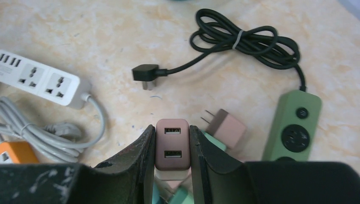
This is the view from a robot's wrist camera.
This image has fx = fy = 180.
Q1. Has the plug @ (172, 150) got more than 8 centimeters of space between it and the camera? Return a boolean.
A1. true

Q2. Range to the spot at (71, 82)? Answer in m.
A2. 0.28 meters

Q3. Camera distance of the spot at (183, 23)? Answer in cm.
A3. 32 centimeters

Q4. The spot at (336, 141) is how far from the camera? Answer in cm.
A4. 26 centimeters

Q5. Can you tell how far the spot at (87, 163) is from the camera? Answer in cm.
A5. 28 centimeters

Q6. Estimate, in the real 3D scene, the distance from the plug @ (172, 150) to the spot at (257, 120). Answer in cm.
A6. 20 centimeters

